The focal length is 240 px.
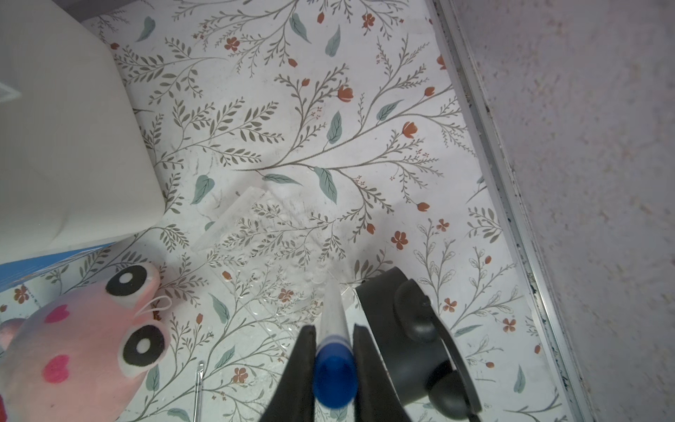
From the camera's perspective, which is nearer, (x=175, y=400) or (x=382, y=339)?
(x=382, y=339)

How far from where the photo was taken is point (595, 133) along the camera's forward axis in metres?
0.193

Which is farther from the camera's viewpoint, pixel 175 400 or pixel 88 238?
pixel 175 400

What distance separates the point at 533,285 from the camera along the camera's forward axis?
0.955 feet

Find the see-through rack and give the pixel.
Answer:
[263,248]

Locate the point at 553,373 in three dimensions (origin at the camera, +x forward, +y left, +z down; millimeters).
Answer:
(236, -218, 158)

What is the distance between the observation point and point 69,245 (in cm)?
16.5

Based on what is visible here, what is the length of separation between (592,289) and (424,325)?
0.738 feet

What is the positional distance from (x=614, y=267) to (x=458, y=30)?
282 mm

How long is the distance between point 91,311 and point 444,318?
311mm

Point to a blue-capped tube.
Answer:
[333,310]

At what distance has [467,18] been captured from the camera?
10.93 inches

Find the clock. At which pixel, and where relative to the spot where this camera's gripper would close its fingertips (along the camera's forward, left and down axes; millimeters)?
[412, 329], offset (54, -50, 23)

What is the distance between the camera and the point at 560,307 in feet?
0.929

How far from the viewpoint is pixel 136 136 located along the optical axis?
0.232 m

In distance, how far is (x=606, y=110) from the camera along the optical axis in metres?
0.180

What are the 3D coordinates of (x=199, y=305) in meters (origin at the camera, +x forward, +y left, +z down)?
(0.244, 0.140, 0.097)

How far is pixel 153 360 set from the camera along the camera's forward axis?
189 millimetres

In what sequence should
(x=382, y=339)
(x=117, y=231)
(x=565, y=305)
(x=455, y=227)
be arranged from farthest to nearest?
(x=565, y=305) > (x=455, y=227) > (x=117, y=231) > (x=382, y=339)

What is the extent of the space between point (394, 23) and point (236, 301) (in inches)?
12.36
